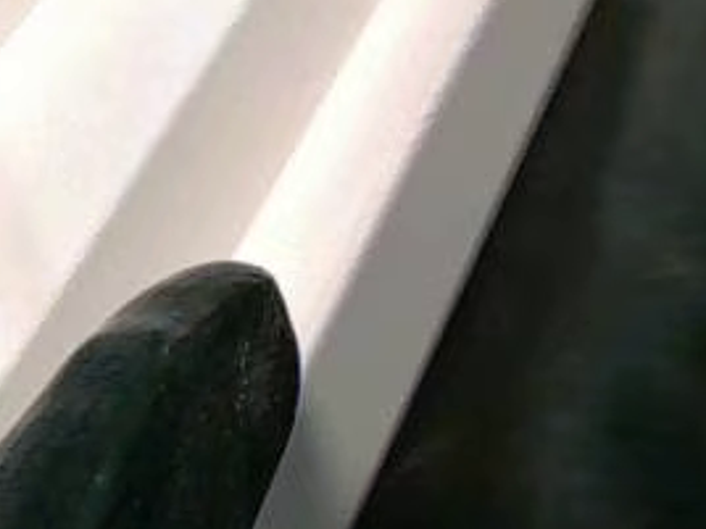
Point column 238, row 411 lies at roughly 8.8 cm from the camera.
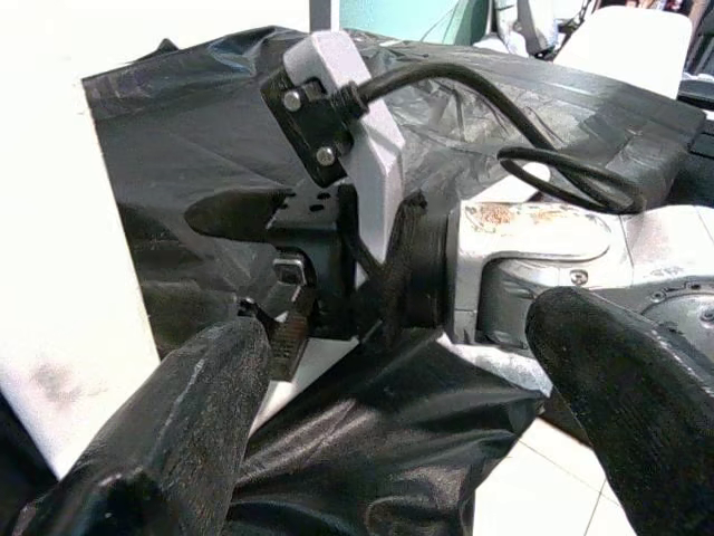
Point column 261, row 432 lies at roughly 20.2 cm from the camera.
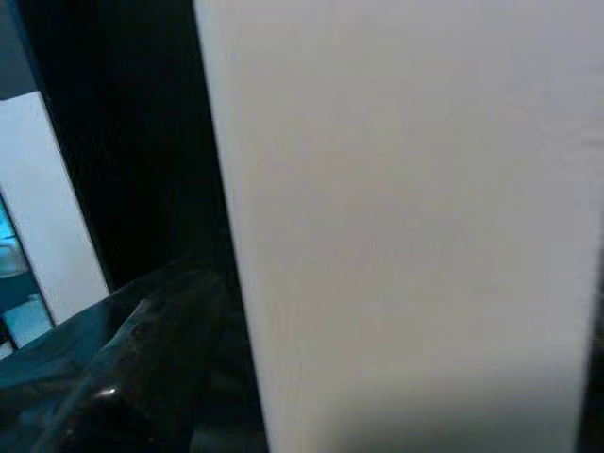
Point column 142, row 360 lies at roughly 6.1 cm from the camera.
